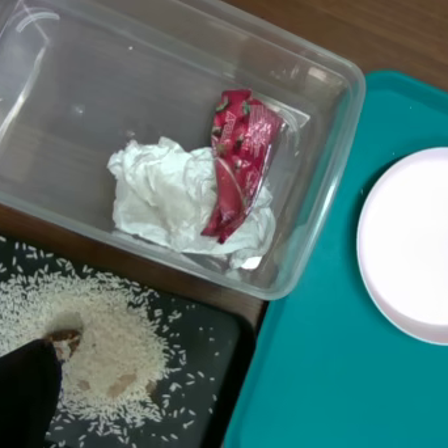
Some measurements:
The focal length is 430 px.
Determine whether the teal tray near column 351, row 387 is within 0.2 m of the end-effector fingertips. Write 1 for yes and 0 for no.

0

